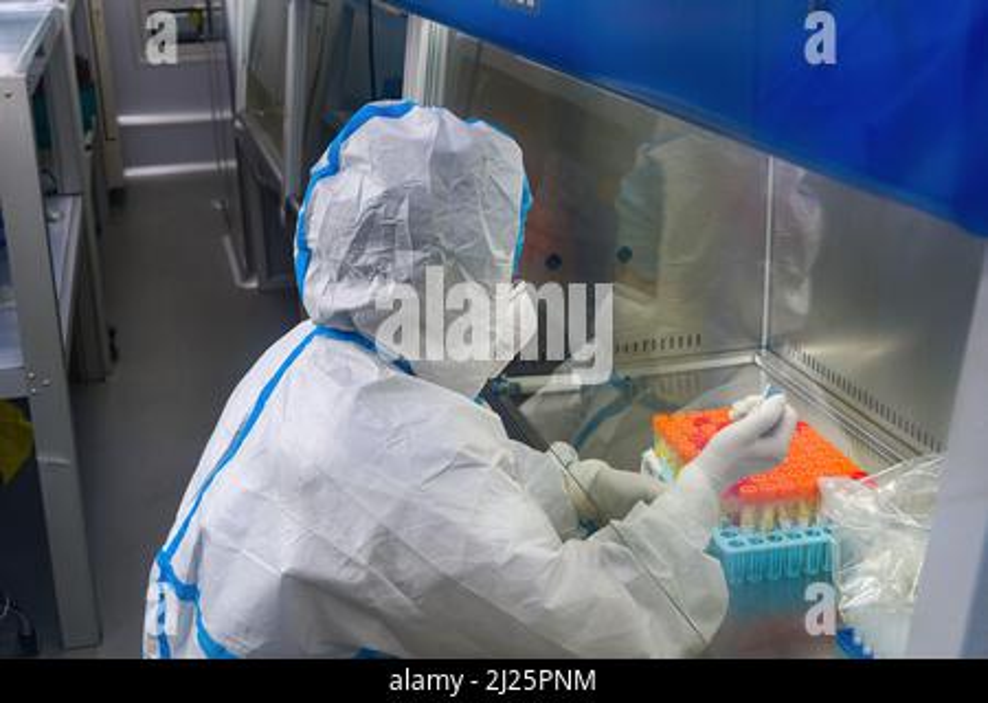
How far off is the transparent plastic bag from whoever took this picture? Give it in m. Roughly is fine. Just the number. 1.5
